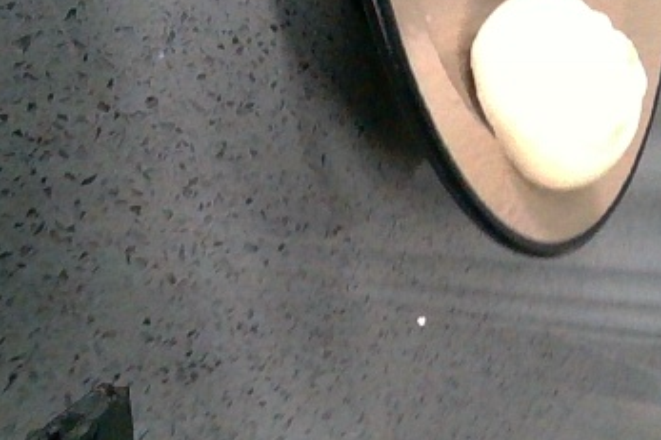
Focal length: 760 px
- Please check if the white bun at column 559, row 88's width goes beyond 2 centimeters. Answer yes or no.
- Yes
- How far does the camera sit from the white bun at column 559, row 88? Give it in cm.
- 19.8 centimeters
